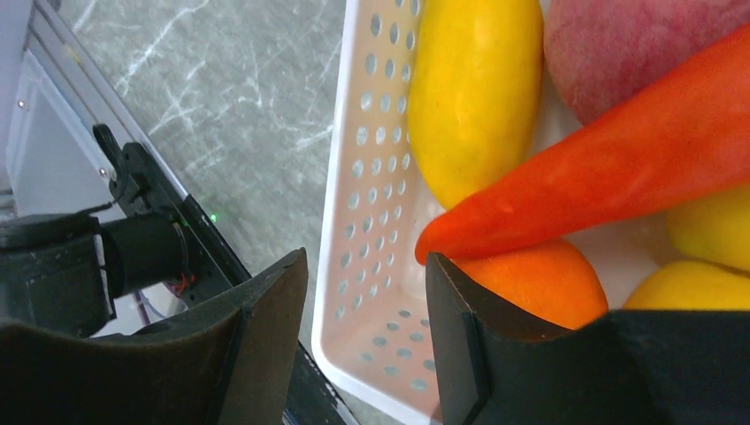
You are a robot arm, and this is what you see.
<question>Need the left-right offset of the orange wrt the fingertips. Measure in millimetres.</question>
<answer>right: 69 millimetres</answer>
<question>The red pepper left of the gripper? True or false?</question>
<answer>false</answer>
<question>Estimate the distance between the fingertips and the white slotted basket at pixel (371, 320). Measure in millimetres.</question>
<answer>82 millimetres</answer>
